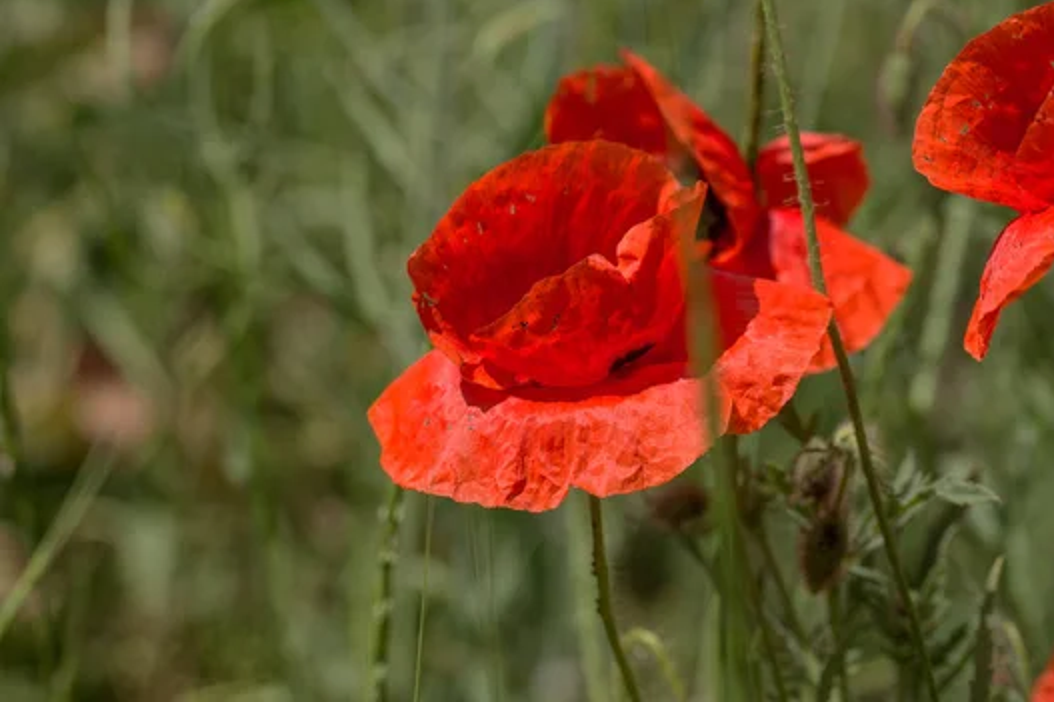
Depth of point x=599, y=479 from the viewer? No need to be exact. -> Around 35 cm.
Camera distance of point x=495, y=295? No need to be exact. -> I'd say 38 cm.
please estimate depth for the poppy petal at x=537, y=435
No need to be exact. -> Depth: 36 cm.
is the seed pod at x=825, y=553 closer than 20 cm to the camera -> No.
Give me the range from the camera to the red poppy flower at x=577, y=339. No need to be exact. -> It's 36 cm away.
